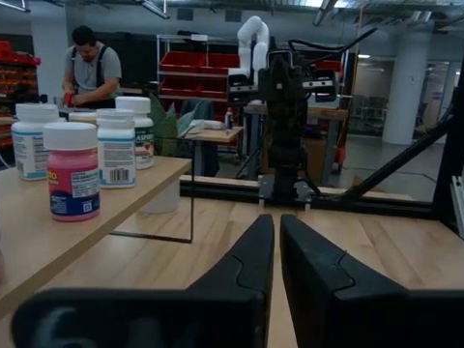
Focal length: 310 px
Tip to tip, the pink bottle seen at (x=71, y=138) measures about 8 centimetres.
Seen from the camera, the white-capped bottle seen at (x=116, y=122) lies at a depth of 33 centimetres.
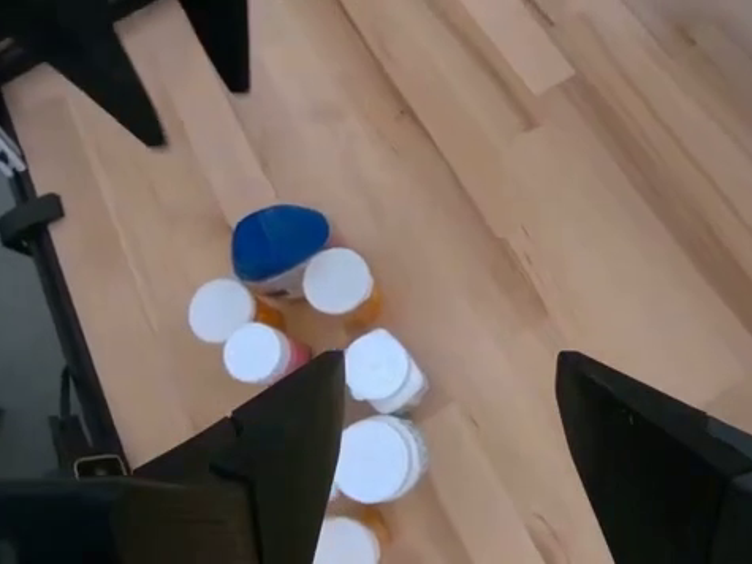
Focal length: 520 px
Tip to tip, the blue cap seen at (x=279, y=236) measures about 7 centimetres.
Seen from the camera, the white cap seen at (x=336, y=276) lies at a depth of 34 centimetres.
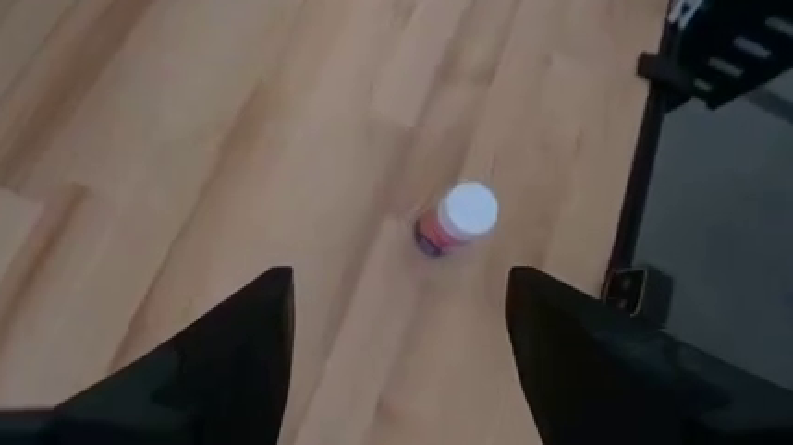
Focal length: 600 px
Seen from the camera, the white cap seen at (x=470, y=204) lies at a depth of 42 centimetres.
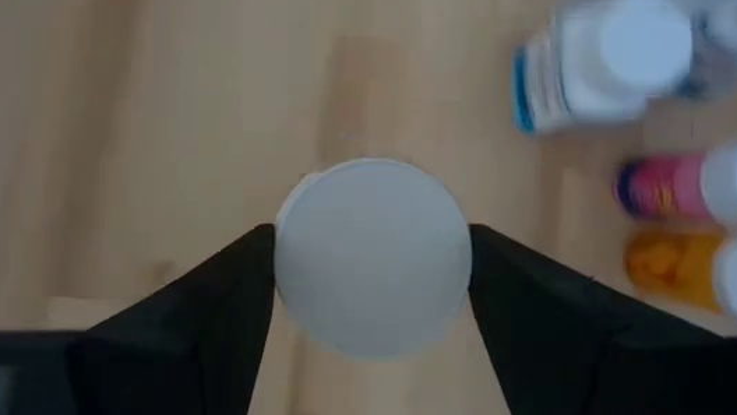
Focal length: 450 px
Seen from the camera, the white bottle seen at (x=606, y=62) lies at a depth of 18 centimetres.
